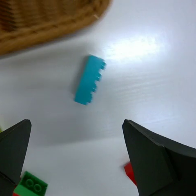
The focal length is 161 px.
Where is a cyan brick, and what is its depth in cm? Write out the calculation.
Location: (88, 79)
Edge pixels: (82, 104), (98, 57)
Span in pixels = √((98 - 82)² + (104 - 57)²) = 50 px
Actual span ≈ 6.3 cm
Distance from the camera = focal length · actual span / span in pixels = 161 · 6.3 / 50 = 20.3 cm
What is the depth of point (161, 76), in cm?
22.9
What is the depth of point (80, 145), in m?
0.261
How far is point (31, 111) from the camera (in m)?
0.252
